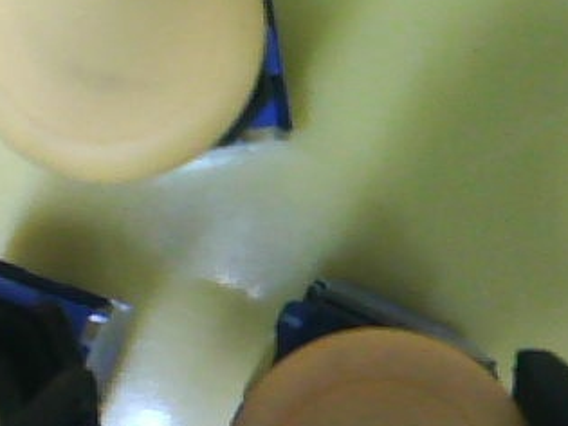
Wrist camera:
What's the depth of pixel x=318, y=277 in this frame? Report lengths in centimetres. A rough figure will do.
18
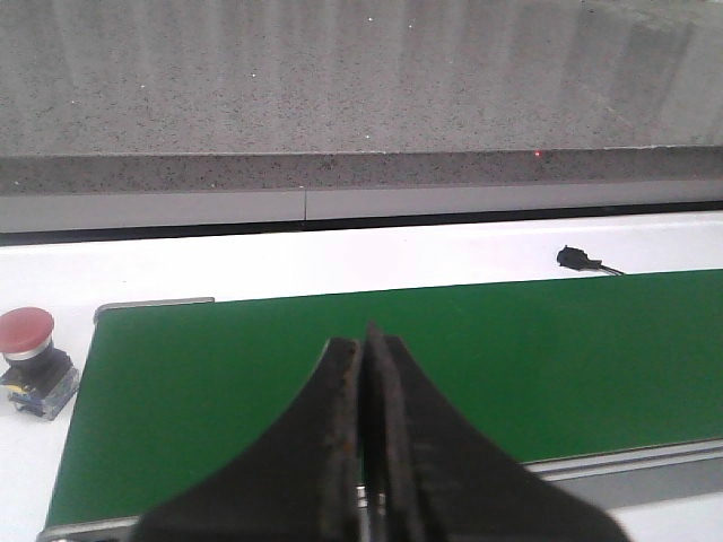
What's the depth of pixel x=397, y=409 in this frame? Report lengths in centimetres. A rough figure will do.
9
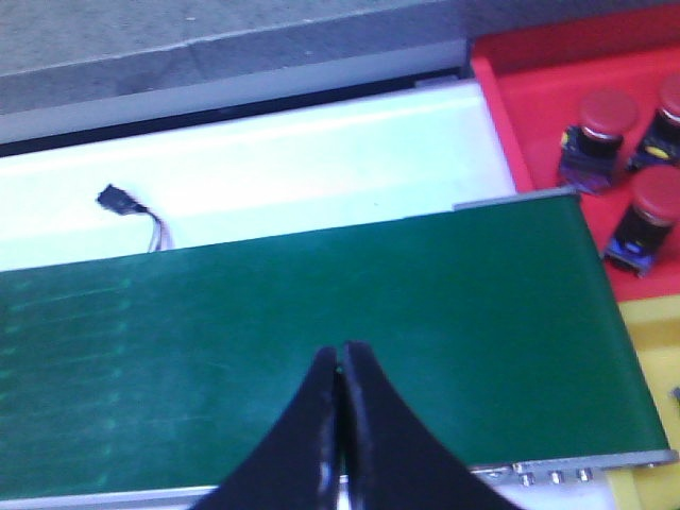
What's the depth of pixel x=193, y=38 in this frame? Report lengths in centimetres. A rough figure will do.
41
